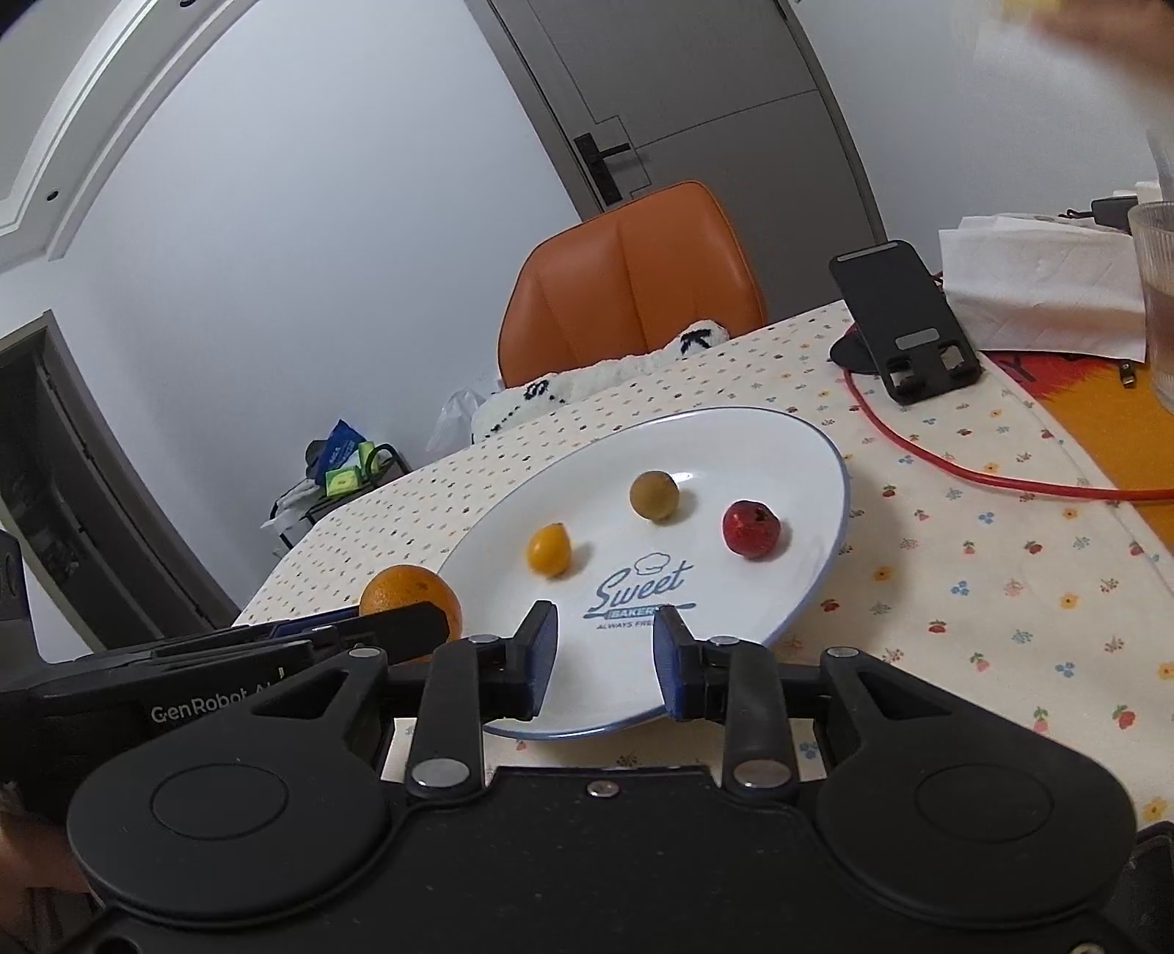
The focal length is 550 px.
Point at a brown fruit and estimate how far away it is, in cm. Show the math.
Pixel: (654, 494)
Edges: (629, 496), (679, 496)
Size in the image = 679 − 629 = 50 px
True size ≈ 2.5 cm
Distance = focal length × true size / size in the image = 550 × 2.5 / 50 = 27.5 cm
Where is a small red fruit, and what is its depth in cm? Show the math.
Pixel: (752, 531)
Edges: (723, 515), (777, 542)
Size in the image = √((777 − 723)² + (542 − 515)²) = 60 px
True size ≈ 2.6 cm
Distance = focal length × true size / size in the image = 550 × 2.6 / 60 = 23.8 cm
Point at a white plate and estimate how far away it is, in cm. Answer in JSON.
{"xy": [723, 455], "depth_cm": 28.4}
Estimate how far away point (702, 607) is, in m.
0.224
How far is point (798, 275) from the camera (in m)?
1.565
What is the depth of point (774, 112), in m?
1.300
